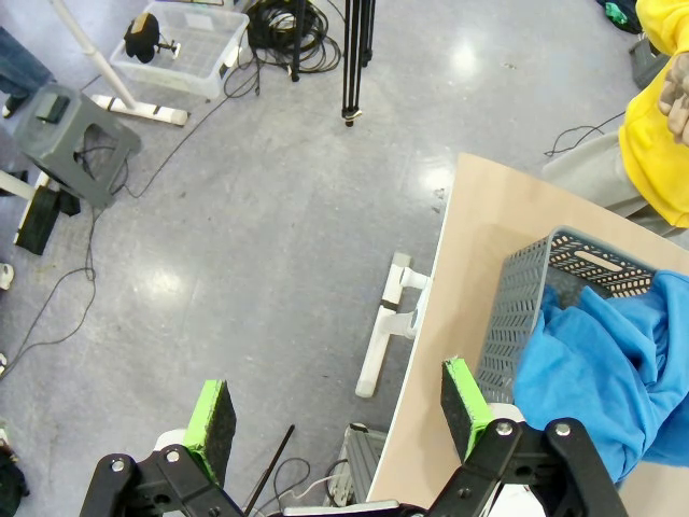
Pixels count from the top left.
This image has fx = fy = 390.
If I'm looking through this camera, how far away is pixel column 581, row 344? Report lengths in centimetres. 36.1 centimetres.
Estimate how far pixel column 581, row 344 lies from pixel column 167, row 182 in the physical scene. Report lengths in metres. 1.441 metres.
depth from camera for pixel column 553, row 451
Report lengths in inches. 3.3 inches.
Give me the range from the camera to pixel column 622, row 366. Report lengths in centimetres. 30.2 centimetres.
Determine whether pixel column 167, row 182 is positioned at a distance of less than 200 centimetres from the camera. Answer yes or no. Yes.
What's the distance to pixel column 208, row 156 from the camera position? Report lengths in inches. 55.3 inches.
